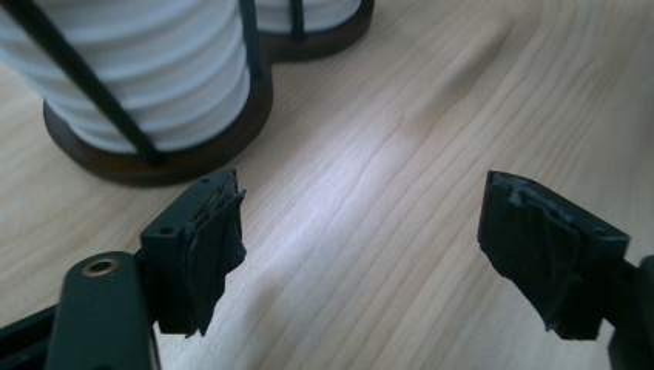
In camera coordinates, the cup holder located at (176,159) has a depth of 144 mm.
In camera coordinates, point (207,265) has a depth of 73 mm.
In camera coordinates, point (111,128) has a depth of 128 mm.
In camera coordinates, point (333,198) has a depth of 153 mm.
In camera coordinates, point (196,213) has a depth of 71 mm.
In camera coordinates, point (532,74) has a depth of 202 mm.
